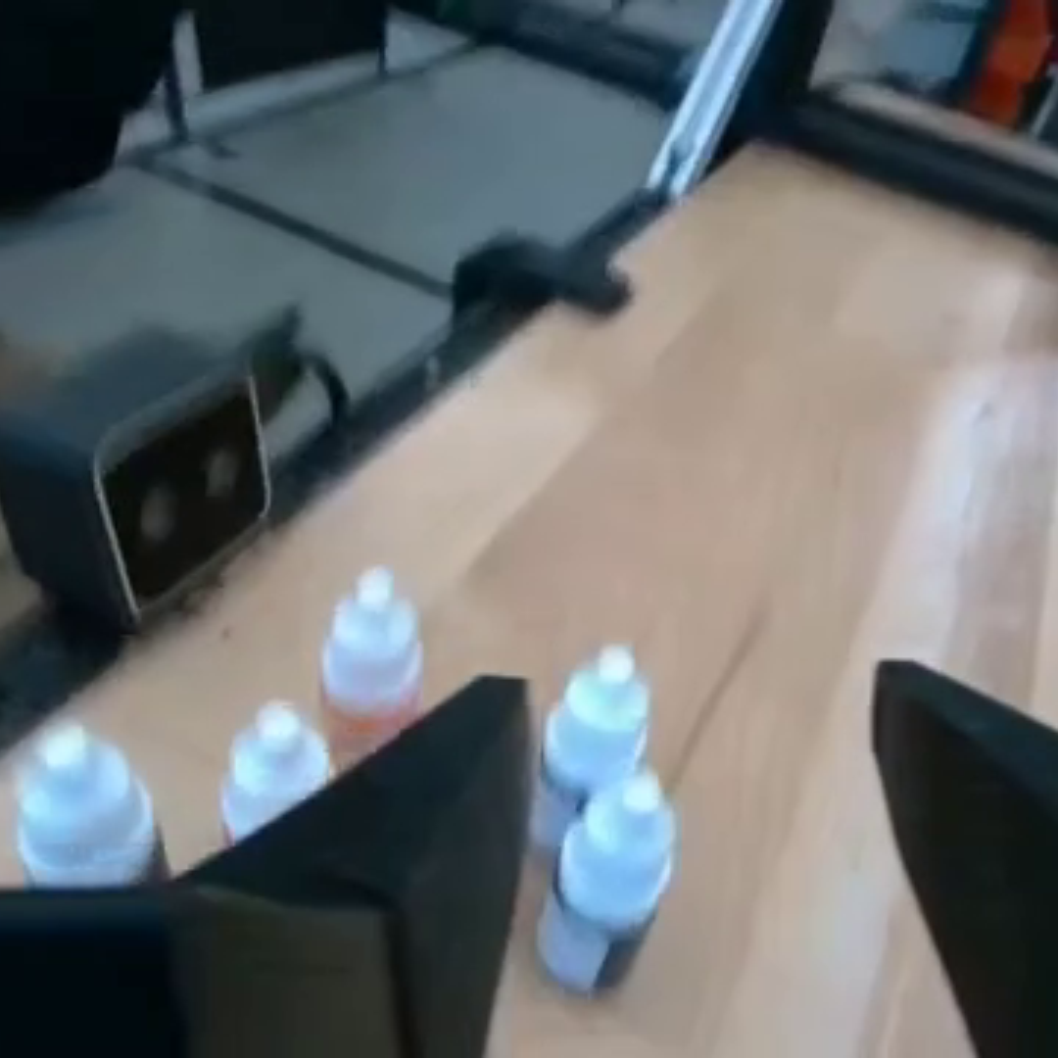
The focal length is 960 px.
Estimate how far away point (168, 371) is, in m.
0.185
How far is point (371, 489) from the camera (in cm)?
25.1
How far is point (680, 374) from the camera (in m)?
0.325
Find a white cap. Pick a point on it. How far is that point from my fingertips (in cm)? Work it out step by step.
Where the fingertips would meet: at (709, 696), depth: about 10.9 cm
White cap: at (280, 759), depth: about 13.9 cm
Ahead = object depth - fingertip depth = 13.9 - 10.9 = 3.0 cm
Right of the fingertips: about -5.9 cm
Down from the fingertips: about 1.4 cm
Total distance = sqrt(ahead^2 + right^2 + down^2) = sqrt(3.0^2 + (-5.9)^2 + 1.4^2) = 6.8 cm
